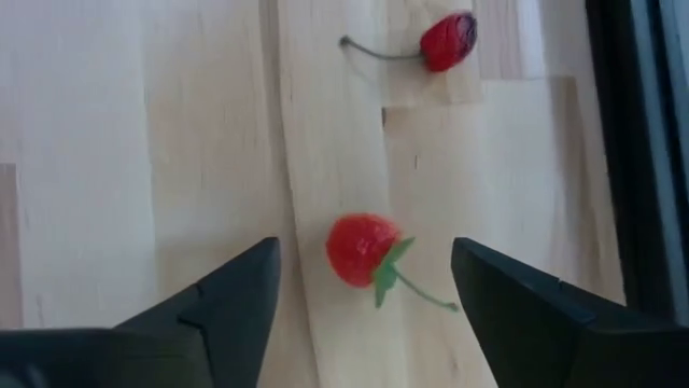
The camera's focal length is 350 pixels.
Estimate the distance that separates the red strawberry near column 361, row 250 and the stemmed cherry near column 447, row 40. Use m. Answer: 0.08 m
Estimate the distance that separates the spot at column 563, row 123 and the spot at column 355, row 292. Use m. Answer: 0.11 m
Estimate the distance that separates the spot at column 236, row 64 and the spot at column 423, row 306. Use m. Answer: 0.12 m
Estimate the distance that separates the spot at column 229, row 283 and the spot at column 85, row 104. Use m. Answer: 0.10 m
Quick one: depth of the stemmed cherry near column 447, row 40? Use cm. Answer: 13 cm
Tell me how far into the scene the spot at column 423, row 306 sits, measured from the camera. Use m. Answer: 0.14 m
